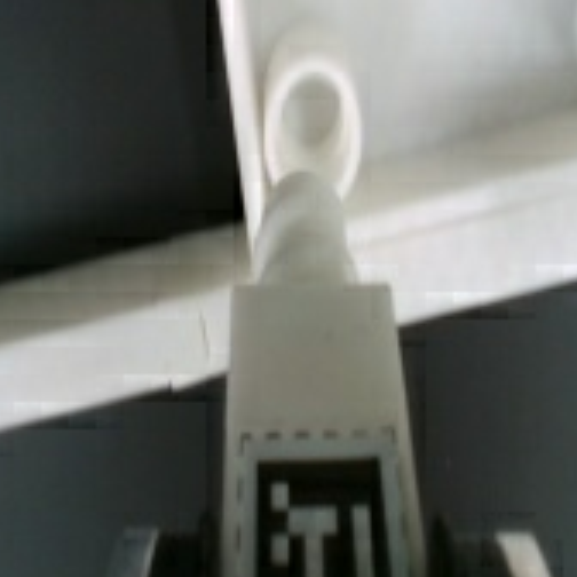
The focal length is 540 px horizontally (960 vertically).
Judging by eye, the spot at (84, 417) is 24.1cm from the camera.
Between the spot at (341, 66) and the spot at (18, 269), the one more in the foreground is the spot at (341, 66).
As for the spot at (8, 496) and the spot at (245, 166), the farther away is the spot at (8, 496).
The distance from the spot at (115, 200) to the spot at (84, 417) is 6.2cm.
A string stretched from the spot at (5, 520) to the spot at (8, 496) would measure 0.9cm.
